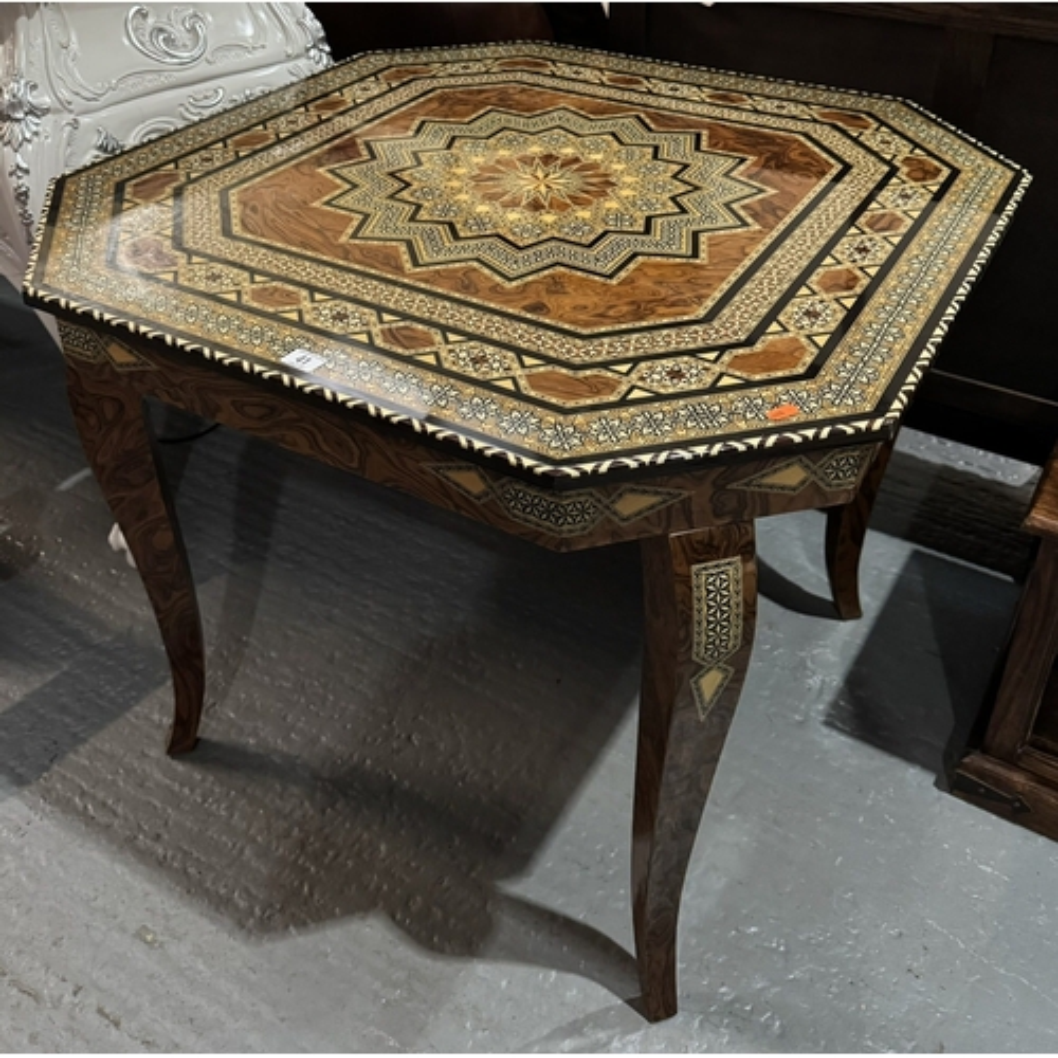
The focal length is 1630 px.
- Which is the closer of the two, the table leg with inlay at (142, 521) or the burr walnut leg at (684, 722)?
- The burr walnut leg
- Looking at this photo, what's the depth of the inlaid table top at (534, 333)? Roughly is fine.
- 1.5 m
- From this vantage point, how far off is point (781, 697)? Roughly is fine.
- 2.0 m
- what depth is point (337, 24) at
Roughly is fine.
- 2.3 m
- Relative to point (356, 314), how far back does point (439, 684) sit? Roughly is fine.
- 0.5 m
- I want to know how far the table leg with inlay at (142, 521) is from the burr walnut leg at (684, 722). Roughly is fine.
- 0.6 m
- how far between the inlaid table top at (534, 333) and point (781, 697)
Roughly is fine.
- 0.7 m
